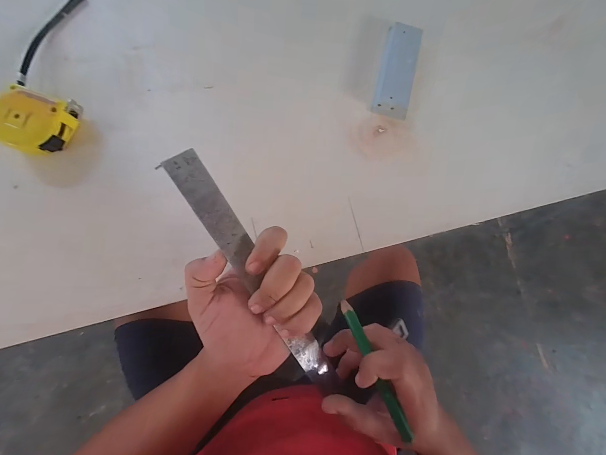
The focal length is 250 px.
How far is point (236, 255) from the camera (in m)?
0.23
